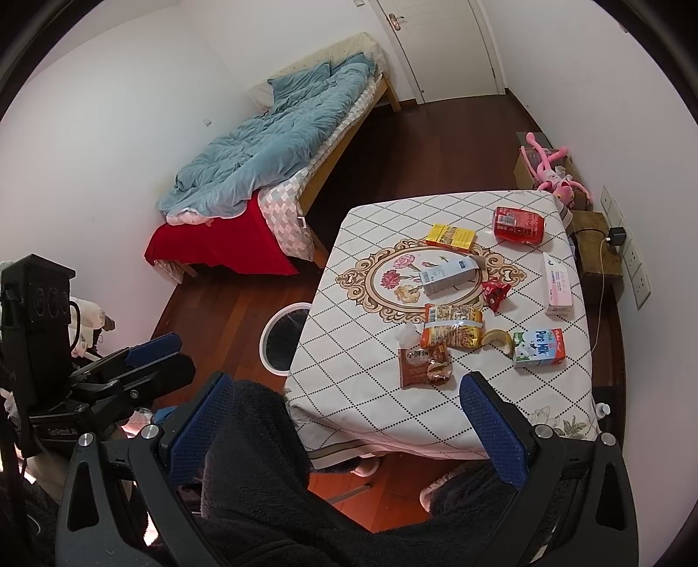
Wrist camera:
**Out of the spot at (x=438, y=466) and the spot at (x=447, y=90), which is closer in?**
the spot at (x=438, y=466)

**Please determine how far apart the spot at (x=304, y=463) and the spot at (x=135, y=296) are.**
about 197.0 centimeters

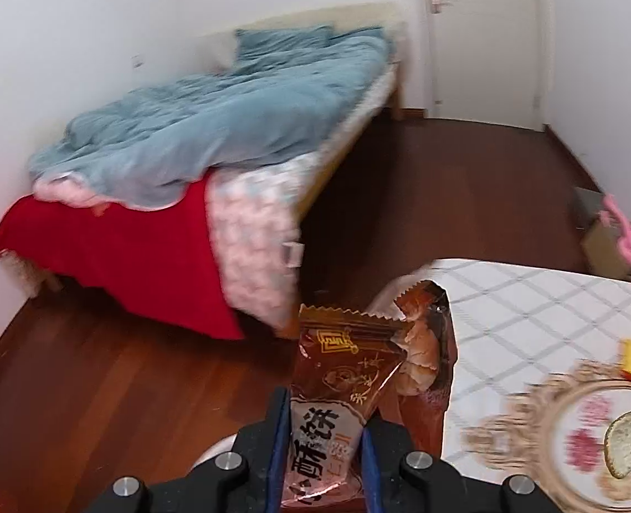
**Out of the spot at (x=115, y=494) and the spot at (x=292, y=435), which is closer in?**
the spot at (x=115, y=494)

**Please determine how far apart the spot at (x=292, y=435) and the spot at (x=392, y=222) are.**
about 128.6 centimeters

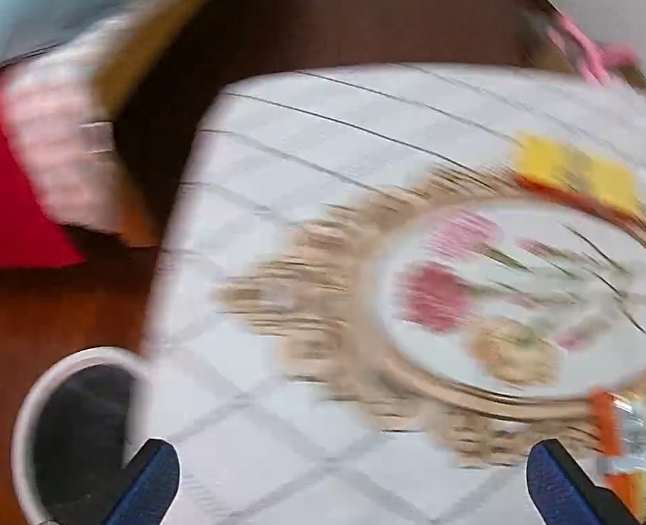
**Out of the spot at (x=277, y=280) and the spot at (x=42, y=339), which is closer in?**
the spot at (x=277, y=280)

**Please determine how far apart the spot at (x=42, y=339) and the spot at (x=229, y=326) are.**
about 81.3 centimeters

